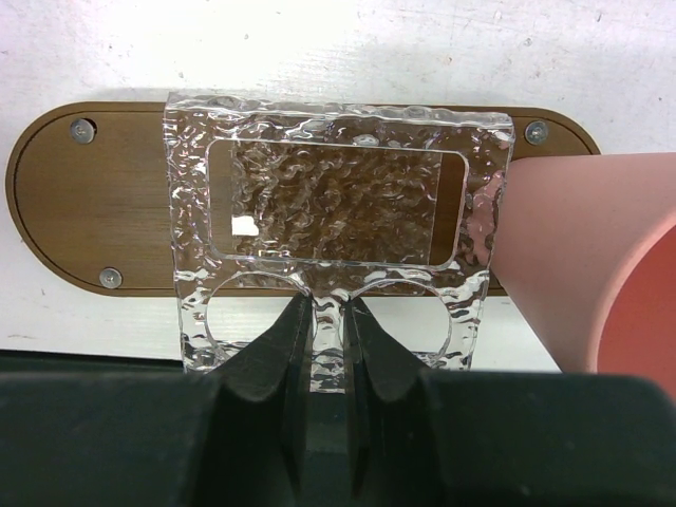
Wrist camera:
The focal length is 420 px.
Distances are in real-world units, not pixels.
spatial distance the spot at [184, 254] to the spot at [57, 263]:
5 in
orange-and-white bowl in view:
0
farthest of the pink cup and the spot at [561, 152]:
The spot at [561, 152]
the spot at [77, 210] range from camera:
8 in
